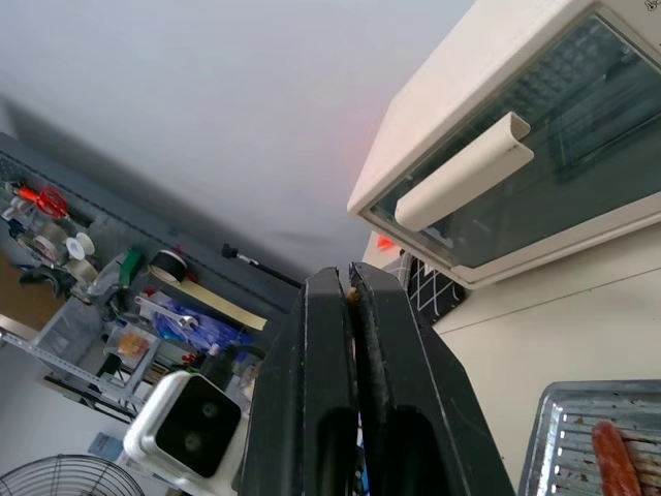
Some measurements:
<question>What depth does the camera see pixel (x=644, y=238) at? Measure in mm. Number only.</question>
<answer>329</answer>
<question>Depth reading at pixel (x=517, y=315)? Measure in mm. Number only.</question>
<answer>410</answer>
<question>In this picture, how far from the camera is pixel (x=193, y=473)? Measure in mm. Number only.</question>
<answer>200</answer>
